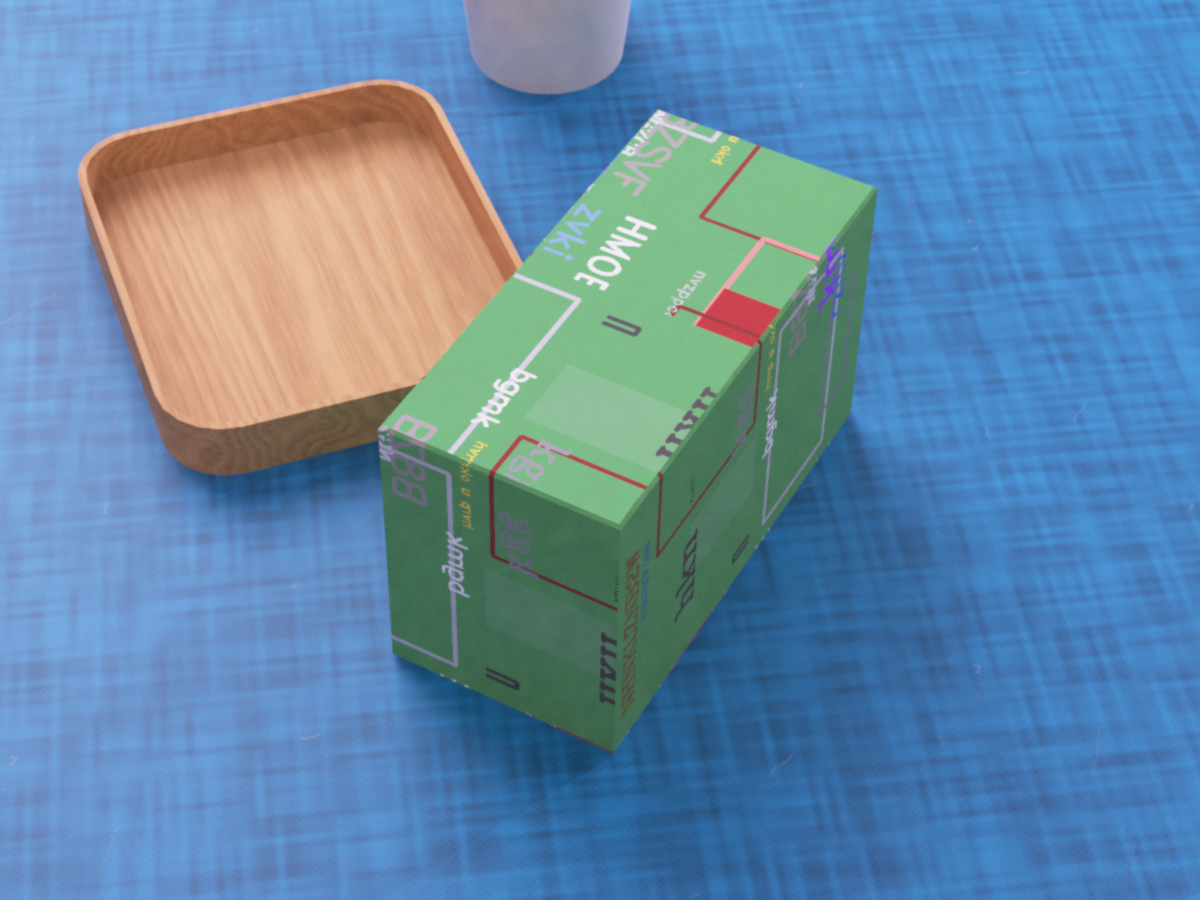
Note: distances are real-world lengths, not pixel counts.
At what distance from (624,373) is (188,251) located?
0.19m

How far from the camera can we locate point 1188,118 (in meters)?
0.76

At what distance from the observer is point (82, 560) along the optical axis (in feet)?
2.08

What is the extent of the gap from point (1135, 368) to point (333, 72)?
254 millimetres

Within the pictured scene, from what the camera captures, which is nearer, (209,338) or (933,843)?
(933,843)

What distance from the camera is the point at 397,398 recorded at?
0.66 m

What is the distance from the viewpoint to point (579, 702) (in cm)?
58.9

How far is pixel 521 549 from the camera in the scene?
1.845 ft

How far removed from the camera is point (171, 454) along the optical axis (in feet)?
2.16

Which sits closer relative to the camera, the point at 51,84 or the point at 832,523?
the point at 832,523

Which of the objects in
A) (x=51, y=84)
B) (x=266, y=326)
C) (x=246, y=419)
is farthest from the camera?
(x=51, y=84)

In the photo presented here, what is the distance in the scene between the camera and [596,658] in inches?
22.61

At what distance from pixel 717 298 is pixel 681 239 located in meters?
0.02

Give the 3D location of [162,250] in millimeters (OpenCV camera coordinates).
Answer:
(-120, -55, 711)

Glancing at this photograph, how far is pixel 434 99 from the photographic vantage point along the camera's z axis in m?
0.74

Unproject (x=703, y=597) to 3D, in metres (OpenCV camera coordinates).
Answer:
(0.025, 0.035, 0.614)

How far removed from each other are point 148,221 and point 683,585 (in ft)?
0.70
